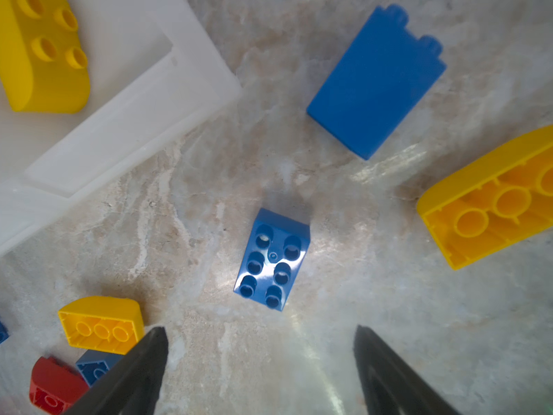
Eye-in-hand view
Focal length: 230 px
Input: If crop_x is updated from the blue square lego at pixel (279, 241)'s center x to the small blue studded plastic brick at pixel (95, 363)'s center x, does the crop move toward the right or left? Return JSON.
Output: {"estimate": "left"}
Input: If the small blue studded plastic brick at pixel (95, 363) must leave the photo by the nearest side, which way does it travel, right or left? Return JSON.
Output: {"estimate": "left"}
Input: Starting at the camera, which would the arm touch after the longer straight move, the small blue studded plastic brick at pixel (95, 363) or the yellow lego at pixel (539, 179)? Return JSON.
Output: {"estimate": "the small blue studded plastic brick"}
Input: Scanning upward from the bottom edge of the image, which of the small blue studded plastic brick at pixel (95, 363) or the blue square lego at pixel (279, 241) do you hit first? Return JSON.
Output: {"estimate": "the small blue studded plastic brick"}
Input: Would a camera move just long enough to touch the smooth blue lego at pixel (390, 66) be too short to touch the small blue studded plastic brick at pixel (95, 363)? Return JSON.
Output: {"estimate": "yes"}
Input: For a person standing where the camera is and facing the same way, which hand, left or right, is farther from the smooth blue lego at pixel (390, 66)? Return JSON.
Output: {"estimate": "left"}
